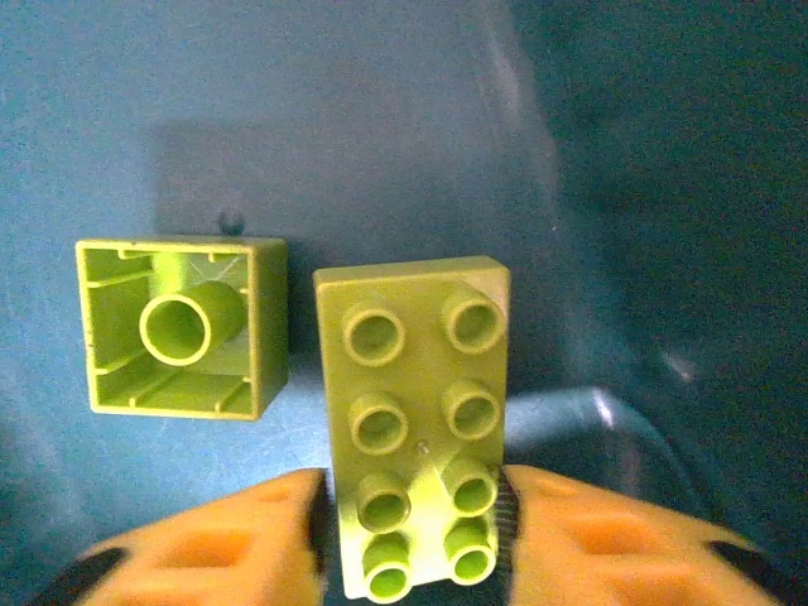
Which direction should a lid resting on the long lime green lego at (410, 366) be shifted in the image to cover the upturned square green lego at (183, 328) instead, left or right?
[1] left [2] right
1
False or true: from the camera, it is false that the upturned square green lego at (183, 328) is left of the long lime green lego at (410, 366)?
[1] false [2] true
1
